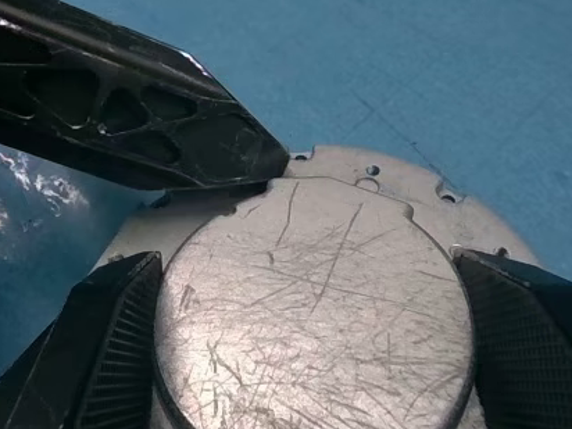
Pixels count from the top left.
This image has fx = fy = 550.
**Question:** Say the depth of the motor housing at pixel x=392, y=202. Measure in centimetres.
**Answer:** Close to 11.1 centimetres.

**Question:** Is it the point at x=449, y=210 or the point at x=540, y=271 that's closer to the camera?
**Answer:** It looks like the point at x=540, y=271 is nearer.

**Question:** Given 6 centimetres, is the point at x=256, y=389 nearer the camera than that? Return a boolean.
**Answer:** False

